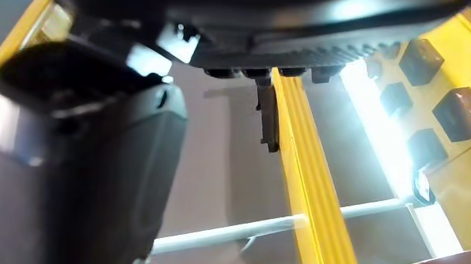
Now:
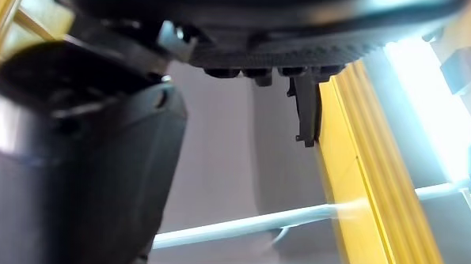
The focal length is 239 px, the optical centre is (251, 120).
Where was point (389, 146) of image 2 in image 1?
[304, 125]
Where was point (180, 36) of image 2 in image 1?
on the gripper
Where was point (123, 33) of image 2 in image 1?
on the gripper
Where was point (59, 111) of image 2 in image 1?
on the gripper
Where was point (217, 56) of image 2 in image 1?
on the gripper
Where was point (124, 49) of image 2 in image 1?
on the gripper
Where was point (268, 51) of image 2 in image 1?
on the gripper
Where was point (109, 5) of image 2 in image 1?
on the gripper
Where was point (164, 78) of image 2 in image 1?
on the gripper
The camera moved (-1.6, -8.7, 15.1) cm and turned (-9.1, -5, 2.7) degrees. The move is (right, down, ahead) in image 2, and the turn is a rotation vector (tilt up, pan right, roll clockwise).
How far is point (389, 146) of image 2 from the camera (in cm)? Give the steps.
Same point in image 1: (304, 125)
Lens distortion: small
With the camera's turn undone = (304, 125) rotated by (9.1, 5, -2.7) degrees = (326, 83)
Parallax in x = 326 − 389 = -63 px
Pixels from centre = 326 − 251 = 75 px
Depth = (focal length × move right − pixels from centre × move ahead) / parallax = (239 × (-1.6) − 75 × 15.1) / (-63) = (-382.4 − 1132.5) / (-63) = -1514.9 / (-63) = 24.0 cm
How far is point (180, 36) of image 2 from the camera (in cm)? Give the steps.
Same point in image 1: it moves with the camera, so can't triangulate
Depth by eye ≈ 5.9 cm
